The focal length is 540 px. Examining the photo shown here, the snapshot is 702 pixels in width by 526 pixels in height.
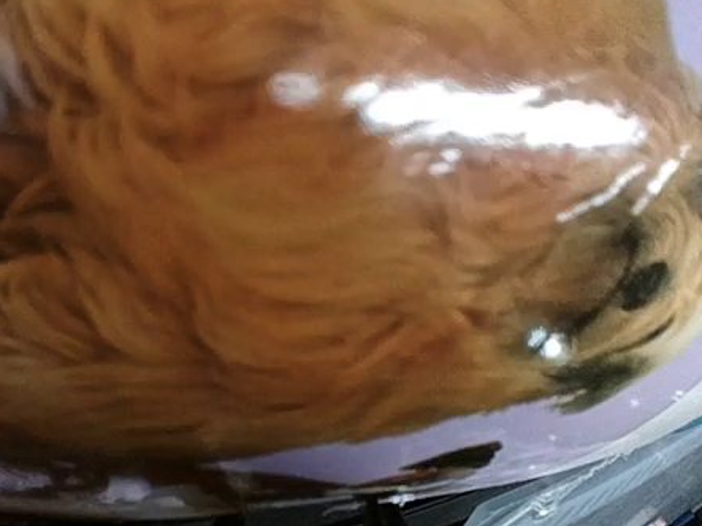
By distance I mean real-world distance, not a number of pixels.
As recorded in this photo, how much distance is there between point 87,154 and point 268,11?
20mm

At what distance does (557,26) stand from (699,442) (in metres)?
0.296

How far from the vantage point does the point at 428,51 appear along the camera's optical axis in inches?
1.80

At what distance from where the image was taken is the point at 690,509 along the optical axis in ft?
1.733

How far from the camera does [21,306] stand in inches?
1.88

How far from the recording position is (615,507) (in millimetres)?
245

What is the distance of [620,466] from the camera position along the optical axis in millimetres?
189

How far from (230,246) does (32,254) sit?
0.064 feet

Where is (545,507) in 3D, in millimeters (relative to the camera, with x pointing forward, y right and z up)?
(174, 71, -88)

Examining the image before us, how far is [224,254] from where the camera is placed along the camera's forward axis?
0.168 ft

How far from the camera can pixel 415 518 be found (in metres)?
0.134

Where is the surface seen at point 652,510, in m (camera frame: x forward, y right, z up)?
(0.337, 0.228, -0.185)

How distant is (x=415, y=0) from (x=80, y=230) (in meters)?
0.037

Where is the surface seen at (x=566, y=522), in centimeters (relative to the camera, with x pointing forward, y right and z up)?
(21.0, 9.7, -11.4)

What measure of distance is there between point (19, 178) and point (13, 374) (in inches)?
0.96

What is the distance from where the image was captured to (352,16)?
0.138 ft

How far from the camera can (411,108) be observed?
0.158ft
